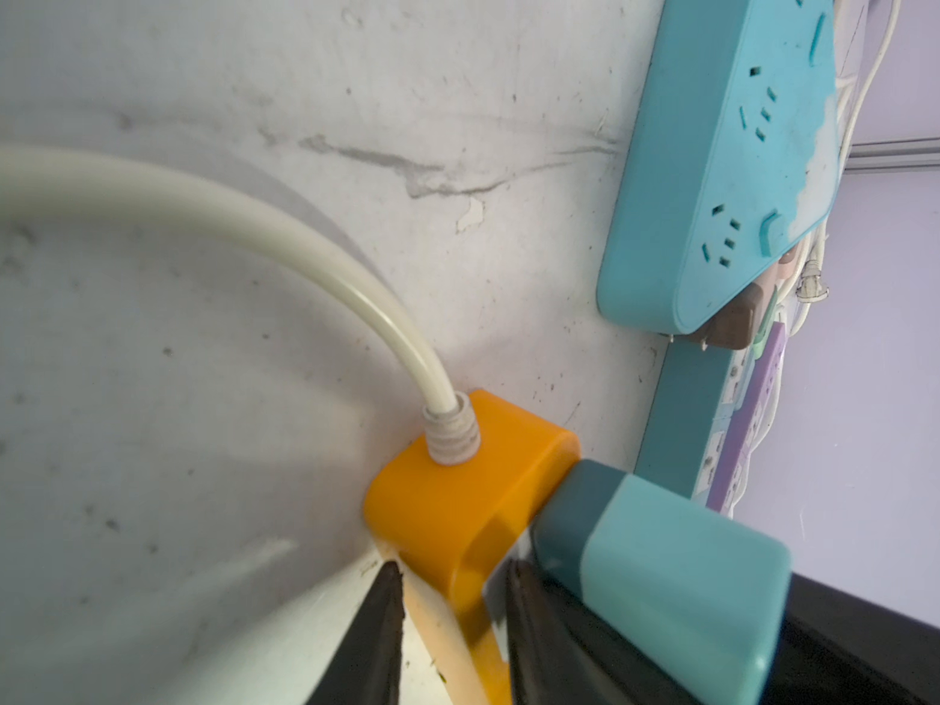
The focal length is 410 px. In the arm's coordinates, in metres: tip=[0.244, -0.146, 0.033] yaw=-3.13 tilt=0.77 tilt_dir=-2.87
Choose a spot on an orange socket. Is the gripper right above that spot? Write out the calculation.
Orange socket: pixel (453, 500)
Going straight down, the gripper lands at: (454, 589)
Offset right in the image: about 0.000 m
Offset up in the image: about 0.022 m
Image right, in the arm's axes = (cos(yaw), sin(yaw)) = (cos(-3.13), sin(-3.13)) = (-1.000, -0.012)
Image up, in the arm's axes = (-sin(yaw), cos(yaw)) = (0.012, -1.000)
Move = offset right * image right + offset up * image up = 0.000 * (-1.000, -0.012) + 0.022 * (0.012, -1.000) = (0.000, -0.022) m
New position = tip + move = (0.244, -0.146) + (0.000, -0.022) = (0.244, -0.168) m
Distance to move = sqrt(0.000^2 + (-0.022)^2) = 0.022 m
Lined up (within 0.02 m)? 0.022 >= 0.02, so no
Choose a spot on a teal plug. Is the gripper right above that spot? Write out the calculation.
Teal plug: pixel (670, 575)
Going straight down, the gripper lands at: (454, 589)
Offset right in the image: about 0.021 m
Offset up in the image: about 0.016 m
Image right, in the arm's axes = (cos(yaw), sin(yaw)) = (cos(-3.13), sin(-3.13)) = (-1.000, -0.012)
Image up, in the arm's axes = (-sin(yaw), cos(yaw)) = (0.012, -1.000)
Move = offset right * image right + offset up * image up = 0.021 * (-1.000, -0.012) + 0.016 * (0.012, -1.000) = (-0.021, -0.016) m
New position = tip + move = (0.244, -0.146) + (-0.021, -0.016) = (0.223, -0.162) m
Distance to move = sqrt((-0.021)^2 + (-0.016)^2) = 0.026 m
Lined up (within 0.02 m)? 0.026 >= 0.02, so no
